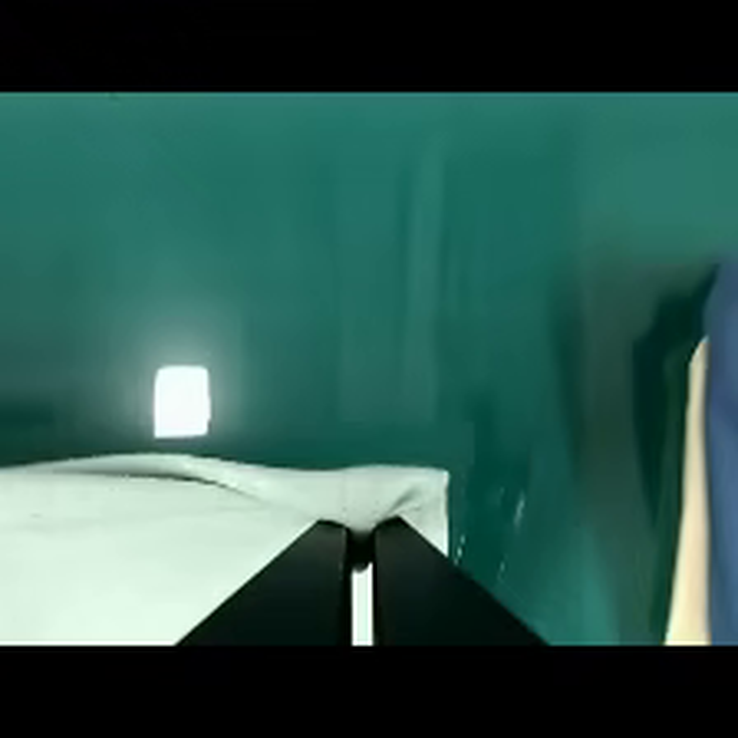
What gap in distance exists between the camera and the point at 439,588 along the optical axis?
0.392ft

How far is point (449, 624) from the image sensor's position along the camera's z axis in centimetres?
10.8

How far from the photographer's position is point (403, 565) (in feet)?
0.424

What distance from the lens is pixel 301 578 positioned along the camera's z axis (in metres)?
0.125

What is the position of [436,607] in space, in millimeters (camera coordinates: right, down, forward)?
(17, 30, 113)

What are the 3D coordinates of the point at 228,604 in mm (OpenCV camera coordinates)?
(-14, 30, 116)

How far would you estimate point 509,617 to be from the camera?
11.0 cm

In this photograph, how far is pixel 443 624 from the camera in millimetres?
108

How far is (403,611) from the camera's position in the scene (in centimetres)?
11.3

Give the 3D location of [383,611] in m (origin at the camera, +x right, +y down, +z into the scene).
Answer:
(0.010, 0.031, 0.117)

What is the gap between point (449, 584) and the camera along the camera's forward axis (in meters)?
0.120

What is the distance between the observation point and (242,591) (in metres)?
0.120
